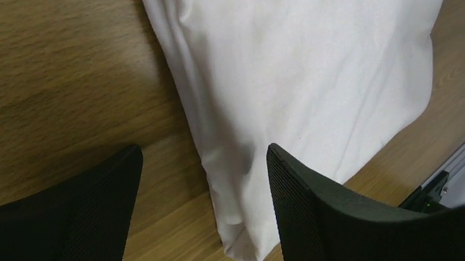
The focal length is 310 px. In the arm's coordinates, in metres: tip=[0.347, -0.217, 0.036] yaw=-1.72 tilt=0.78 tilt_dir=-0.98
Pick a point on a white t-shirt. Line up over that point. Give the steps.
White t-shirt: pixel (292, 23)
Spot straight below the gripper: (188, 140)
Offset right in the picture ~ 0.051 m
Offset up in the picture ~ 0.056 m
Picture right, in the arm's axes = (cos(yaw), sin(yaw)) = (cos(-1.72), sin(-1.72)) = (-0.149, -0.989)
Picture up, in the arm's axes = (-sin(yaw), cos(yaw)) = (0.989, -0.149)
Move = offset right * picture right + offset up * picture up = 0.051 * (-0.149, -0.989) + 0.056 * (0.989, -0.149) = (0.048, -0.059) m
Goal = tip + move = (0.347, -0.217) + (0.048, -0.059) = (0.395, -0.276) m
Distance to move = sqrt(0.048**2 + (-0.059)**2) = 0.076 m
Lined up before moving (within 0.02 m)? 0.076 >= 0.02, so no
